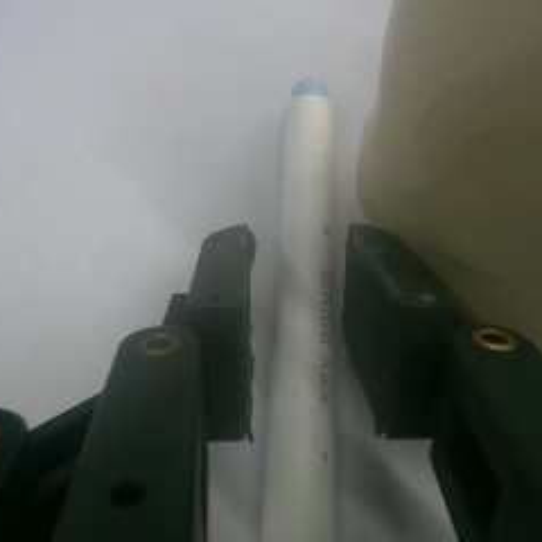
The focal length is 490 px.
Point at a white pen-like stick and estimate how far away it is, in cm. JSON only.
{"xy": [299, 457], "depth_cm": 7.9}
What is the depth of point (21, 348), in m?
0.10
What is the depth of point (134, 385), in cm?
6.3
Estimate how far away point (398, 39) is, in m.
0.07
